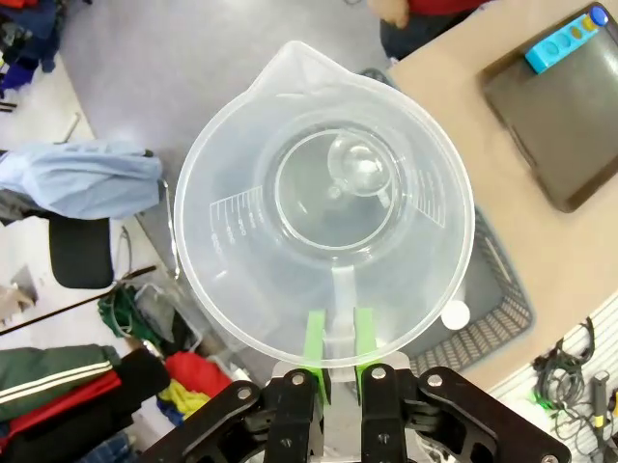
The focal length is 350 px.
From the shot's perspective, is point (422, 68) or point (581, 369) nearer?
point (422, 68)

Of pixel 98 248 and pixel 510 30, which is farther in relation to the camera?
pixel 98 248

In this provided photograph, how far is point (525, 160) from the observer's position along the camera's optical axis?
521 millimetres

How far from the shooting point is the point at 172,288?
1634 millimetres

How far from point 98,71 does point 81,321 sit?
1572 mm

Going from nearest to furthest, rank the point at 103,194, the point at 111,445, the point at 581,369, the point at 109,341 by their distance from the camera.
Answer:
the point at 581,369
the point at 111,445
the point at 103,194
the point at 109,341

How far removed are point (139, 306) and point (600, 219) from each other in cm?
178.7

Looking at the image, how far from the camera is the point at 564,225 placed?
1.704 feet

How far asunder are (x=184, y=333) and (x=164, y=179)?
30.04 inches

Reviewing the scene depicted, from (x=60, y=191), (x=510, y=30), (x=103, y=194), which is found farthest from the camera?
(x=103, y=194)

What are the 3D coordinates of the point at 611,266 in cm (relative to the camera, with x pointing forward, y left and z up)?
(50.4, -58.5, -5.8)

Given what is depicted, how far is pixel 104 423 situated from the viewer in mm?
907

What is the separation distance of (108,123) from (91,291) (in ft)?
3.319

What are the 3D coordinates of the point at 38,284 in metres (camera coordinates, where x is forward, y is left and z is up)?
(1.963, 1.971, -0.338)

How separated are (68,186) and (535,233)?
1366mm

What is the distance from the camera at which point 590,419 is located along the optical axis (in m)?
0.628

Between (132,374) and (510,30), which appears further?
(132,374)

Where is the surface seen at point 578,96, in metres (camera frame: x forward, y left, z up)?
(0.473, -0.489, 0.257)

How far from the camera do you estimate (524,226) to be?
0.536 m

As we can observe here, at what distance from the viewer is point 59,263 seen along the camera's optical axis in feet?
4.406

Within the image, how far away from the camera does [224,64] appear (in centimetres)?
150.7

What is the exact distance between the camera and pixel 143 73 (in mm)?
1595

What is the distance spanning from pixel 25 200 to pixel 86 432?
3.097ft
